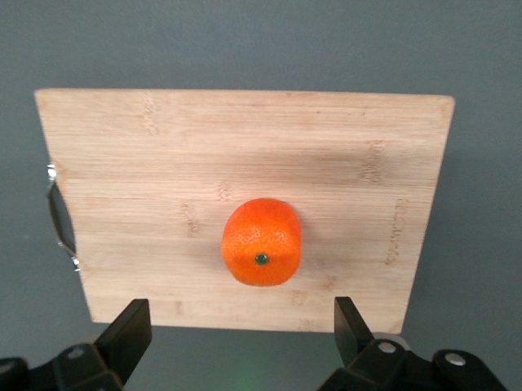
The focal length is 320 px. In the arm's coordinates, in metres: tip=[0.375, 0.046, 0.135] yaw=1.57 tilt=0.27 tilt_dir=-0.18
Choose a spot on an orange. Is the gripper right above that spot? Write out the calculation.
Orange: at (262, 232)
Where the gripper would land: (254, 247)
Gap right in the picture ~ 0.006 m
Gap up in the picture ~ 0.010 m
Picture right, in the arm's axes = (cos(yaw), sin(yaw)) = (cos(1.57), sin(1.57)) = (0.001, 1.000)
Picture up, in the arm's axes = (-sin(yaw), cos(yaw)) = (-1.000, 0.001)
Move = gap right * picture right + gap up * picture up = 0.006 * (0.001, 1.000) + 0.010 * (-1.000, 0.001) = (-0.010, 0.006) m
Target = tip + move = (0.375, 0.046) + (-0.010, 0.006) = (0.365, 0.052) m
Distance to move = sqrt((-0.010)**2 + 0.006**2) = 0.012 m
Lined up (within 0.02 m)? 0.012 < 0.02, so yes
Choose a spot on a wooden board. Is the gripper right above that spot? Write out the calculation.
Wooden board: at (157, 164)
Where the gripper would land: (254, 247)
Gap right in the picture ~ -0.085 m
Gap up in the picture ~ 0.050 m
Picture right, in the arm's axes = (cos(yaw), sin(yaw)) = (cos(1.57), sin(1.57)) = (0.001, 1.000)
Picture up, in the arm's axes = (-sin(yaw), cos(yaw)) = (-1.000, 0.001)
Move = gap right * picture right + gap up * picture up = -0.085 * (0.001, 1.000) + 0.050 * (-1.000, 0.001) = (-0.050, -0.085) m
Target = tip + move = (0.375, 0.046) + (-0.050, -0.085) = (0.325, -0.039) m
Distance to move = sqrt((-0.050)**2 + (-0.085)**2) = 0.099 m
Lined up (within 0.02 m)? 0.099 >= 0.02, so no
